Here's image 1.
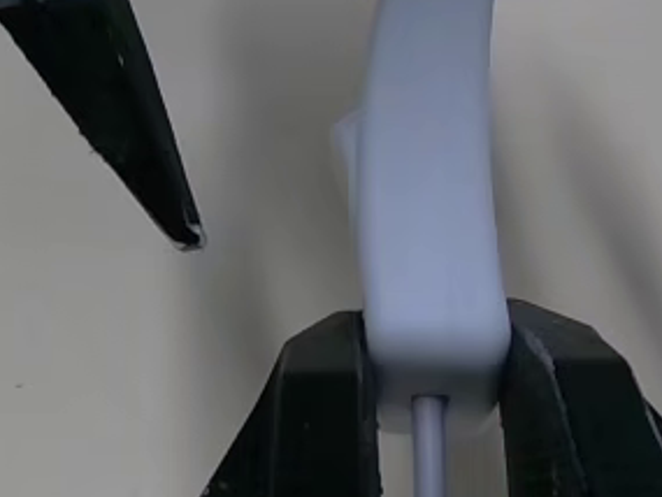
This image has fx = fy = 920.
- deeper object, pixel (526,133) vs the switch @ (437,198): Pixel (526,133).
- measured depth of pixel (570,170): 22.3 centimeters.
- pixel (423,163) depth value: 9.4 centimeters.
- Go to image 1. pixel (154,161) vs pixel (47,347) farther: Pixel (47,347).
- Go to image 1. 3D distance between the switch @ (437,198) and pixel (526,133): 14.5 centimeters.
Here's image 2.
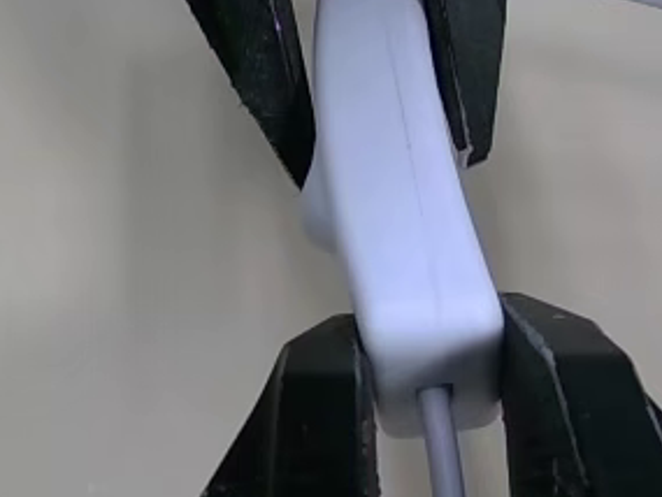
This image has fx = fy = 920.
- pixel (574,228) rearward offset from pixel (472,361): 12.2 centimeters.
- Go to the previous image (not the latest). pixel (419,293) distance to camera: 8.6 centimeters.
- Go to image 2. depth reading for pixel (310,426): 7.4 centimeters.
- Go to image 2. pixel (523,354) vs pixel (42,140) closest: Pixel (523,354).
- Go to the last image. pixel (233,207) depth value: 20.5 centimeters.
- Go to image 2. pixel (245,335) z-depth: 18.8 centimeters.
